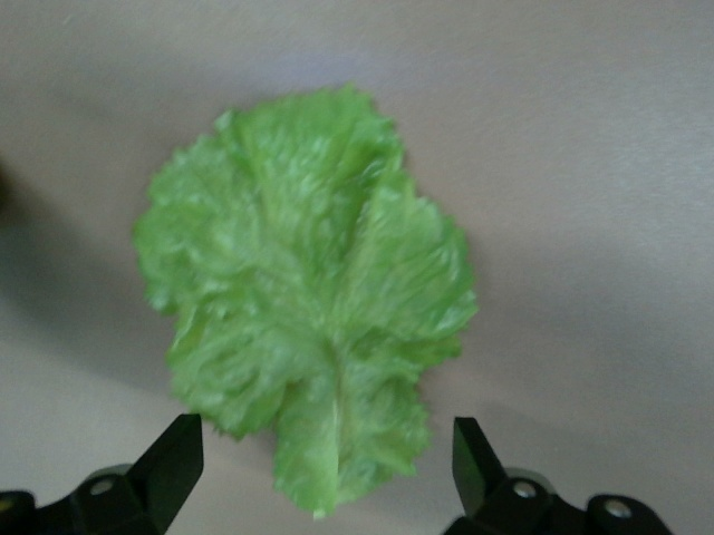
(1) How much left-right adjustment before the fingers are lined up with the leaf?
Solution: 0.008 m left
(2) Estimate the distance between the camera and the leaf.
Solution: 0.152 m
(3) wrist camera vertical offset from the tool axis to the leaf
Solution: 0.050 m up
